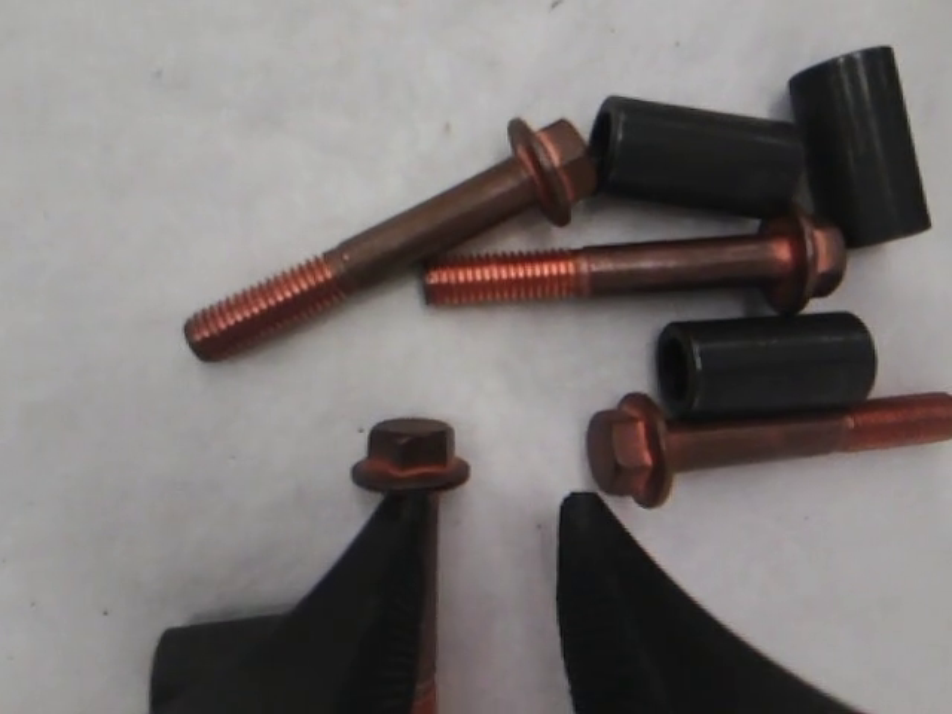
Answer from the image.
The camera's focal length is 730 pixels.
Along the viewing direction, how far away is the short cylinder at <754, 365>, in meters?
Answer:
0.128 m or so.
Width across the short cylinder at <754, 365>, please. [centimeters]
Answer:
Close to 1.7 cm.
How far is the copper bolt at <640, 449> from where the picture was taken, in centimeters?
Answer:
Looks like 12.6 cm.
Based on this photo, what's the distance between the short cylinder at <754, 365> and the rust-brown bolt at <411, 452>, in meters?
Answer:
About 0.061 m.
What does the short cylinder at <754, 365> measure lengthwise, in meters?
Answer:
My estimate is 0.039 m.
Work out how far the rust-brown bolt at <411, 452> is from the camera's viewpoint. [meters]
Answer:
Its depth is about 0.119 m.
